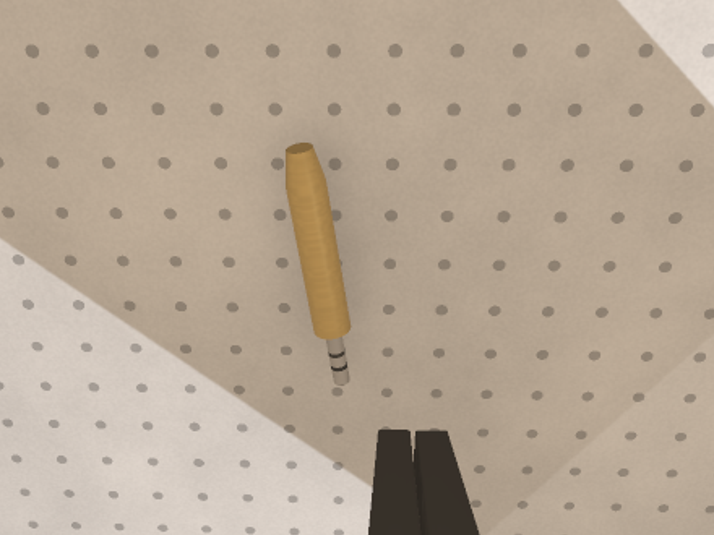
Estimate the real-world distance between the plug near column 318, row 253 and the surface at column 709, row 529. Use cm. A straight line from the plug near column 318, row 253 to the surface at column 709, row 529 would be 12.1 centimetres long.
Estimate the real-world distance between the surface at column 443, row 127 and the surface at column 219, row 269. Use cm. A straight line from the surface at column 443, row 127 to the surface at column 219, row 269 would be 5.4 centimetres long.
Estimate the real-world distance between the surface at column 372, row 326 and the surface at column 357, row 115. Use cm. A straight line from the surface at column 372, row 326 to the surface at column 357, row 115 would be 4.7 centimetres long.
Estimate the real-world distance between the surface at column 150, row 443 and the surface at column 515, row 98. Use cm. A straight line from the surface at column 150, row 443 to the surface at column 515, row 98 would be 11.4 centimetres long.
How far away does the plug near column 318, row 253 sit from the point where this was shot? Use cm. The z-distance from the camera to the plug near column 318, row 253 is 16.9 centimetres.
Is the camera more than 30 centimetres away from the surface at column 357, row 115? no
